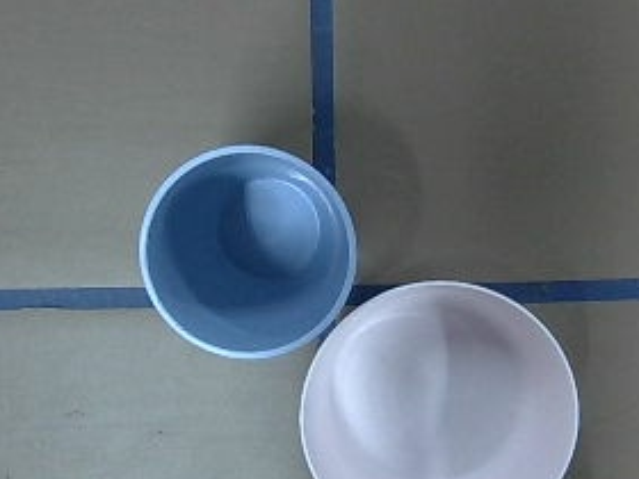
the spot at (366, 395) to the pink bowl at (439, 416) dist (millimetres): 36
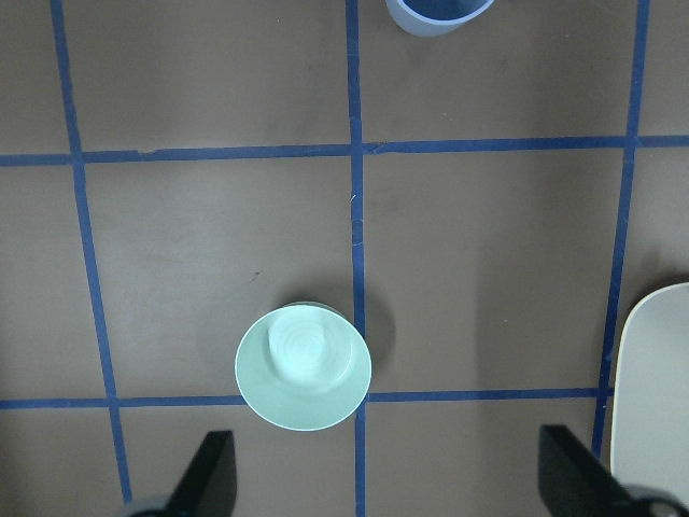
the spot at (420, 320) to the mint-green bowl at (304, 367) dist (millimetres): 120
